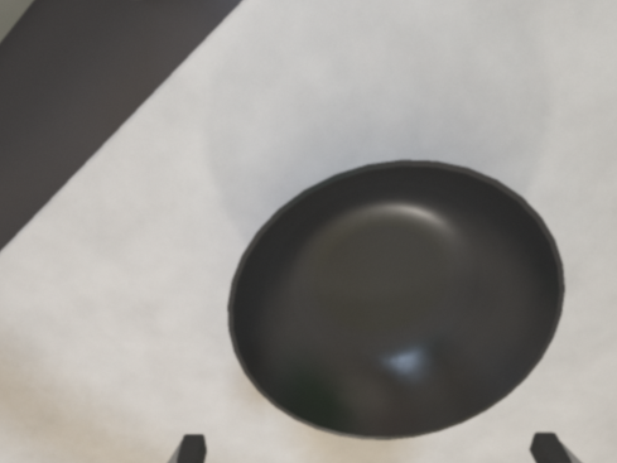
Estimate how far from the lens the spot at pixel (81, 97) is. Use a full sentence.
Answer: From where the picture was taken, the spot at pixel (81, 97) is about 90.2 cm away.
Measured from the camera, is the spot at pixel (266, 46) farther than the bowl seen at (395, 299)? True or false?
Answer: False
Which is nearer to us in this shot, the spot at pixel (5, 415) or the spot at pixel (290, 49)? Use a full sentence.
Answer: Between the spot at pixel (5, 415) and the spot at pixel (290, 49), the one closer to the camera is the spot at pixel (290, 49).
depth from camera for the spot at pixel (346, 173)
Use a full sentence.
Answer: The picture puts the spot at pixel (346, 173) at a depth of 20.5 cm.
